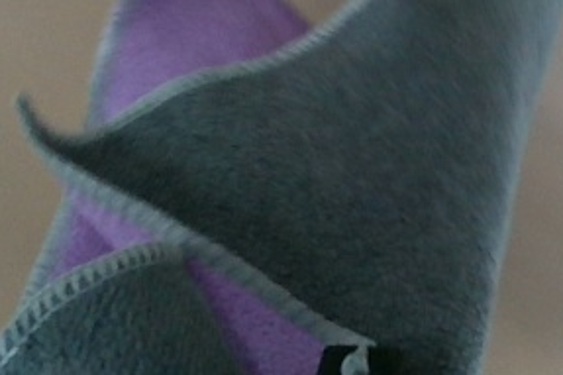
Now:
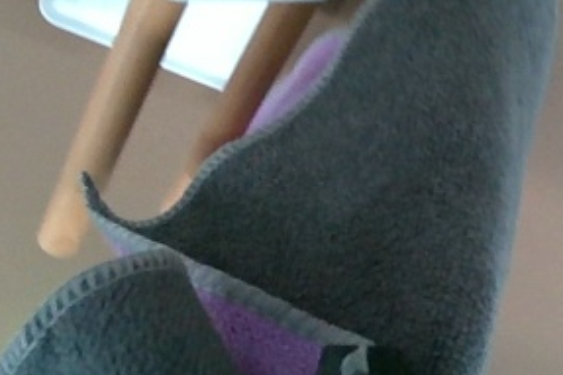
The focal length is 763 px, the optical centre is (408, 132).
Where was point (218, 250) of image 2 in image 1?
moved
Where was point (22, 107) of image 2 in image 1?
out of view
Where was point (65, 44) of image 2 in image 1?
out of view
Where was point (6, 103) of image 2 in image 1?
out of view
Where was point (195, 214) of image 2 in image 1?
moved
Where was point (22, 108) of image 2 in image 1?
out of view
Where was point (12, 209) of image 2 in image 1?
out of view
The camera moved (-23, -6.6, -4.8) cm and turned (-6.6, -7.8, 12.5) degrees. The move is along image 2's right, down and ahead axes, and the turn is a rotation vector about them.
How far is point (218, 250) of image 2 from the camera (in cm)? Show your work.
Same point in image 1: it moved, so can't triangulate
Estimated depth ≈ 18.7 cm
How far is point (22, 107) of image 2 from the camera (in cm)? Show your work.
Same point in image 1: out of view, so can't triangulate
Estimated depth ≈ 37.6 cm
